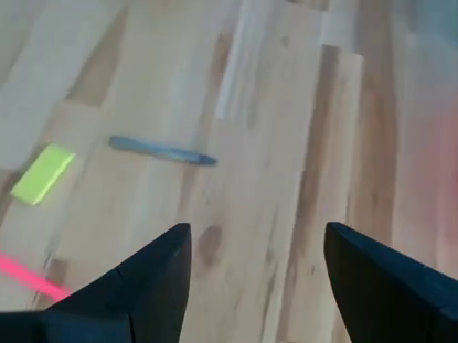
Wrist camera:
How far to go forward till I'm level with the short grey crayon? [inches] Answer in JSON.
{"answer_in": 7.6}
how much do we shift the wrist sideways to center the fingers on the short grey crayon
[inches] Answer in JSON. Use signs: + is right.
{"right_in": -2.6}
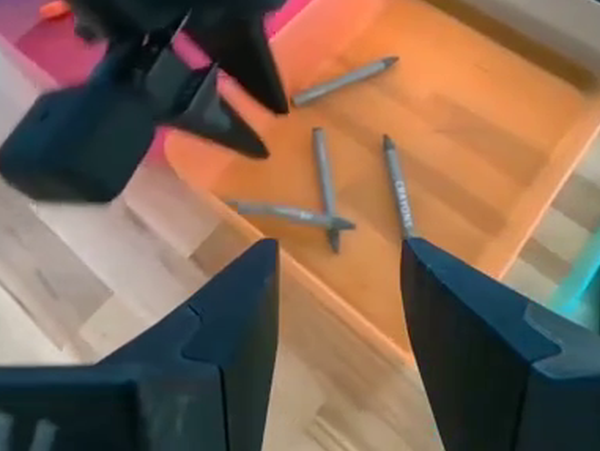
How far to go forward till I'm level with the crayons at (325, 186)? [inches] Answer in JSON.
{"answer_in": 8.6}
